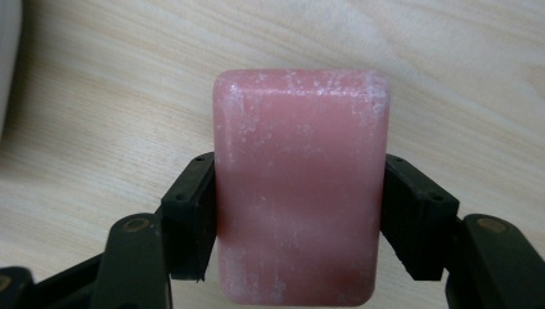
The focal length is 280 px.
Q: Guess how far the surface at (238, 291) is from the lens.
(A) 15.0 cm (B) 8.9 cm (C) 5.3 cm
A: B
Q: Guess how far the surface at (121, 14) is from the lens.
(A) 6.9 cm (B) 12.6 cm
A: B
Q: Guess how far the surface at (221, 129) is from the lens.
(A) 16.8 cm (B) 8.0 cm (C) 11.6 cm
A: B
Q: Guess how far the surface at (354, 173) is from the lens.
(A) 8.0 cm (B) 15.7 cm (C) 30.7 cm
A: A
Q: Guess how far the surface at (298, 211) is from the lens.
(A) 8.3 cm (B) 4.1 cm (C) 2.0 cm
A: A
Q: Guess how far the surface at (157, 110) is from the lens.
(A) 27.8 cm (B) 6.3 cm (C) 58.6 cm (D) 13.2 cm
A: D
